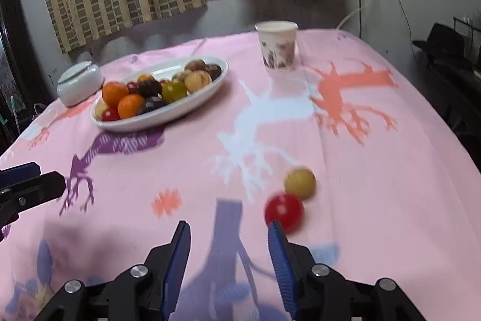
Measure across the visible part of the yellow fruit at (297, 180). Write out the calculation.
Actual size ≈ 2.8 cm
Opposite edges: (286, 175), (316, 189)
Size in pixels = √((316 − 286)² + (189 − 175)²) = 33 px
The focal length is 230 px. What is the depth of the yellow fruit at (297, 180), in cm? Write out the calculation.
Depth = focal length × actual size ÷ size in pixels = 230 × 2.8 ÷ 33 = 19.5 cm
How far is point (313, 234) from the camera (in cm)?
16.7
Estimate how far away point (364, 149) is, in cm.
20.8
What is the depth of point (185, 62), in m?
0.444
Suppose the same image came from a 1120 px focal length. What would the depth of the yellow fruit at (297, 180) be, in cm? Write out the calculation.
Depth = focal length × actual size ÷ size in pixels = 1120 × 2.8 ÷ 33 = 95.0 cm
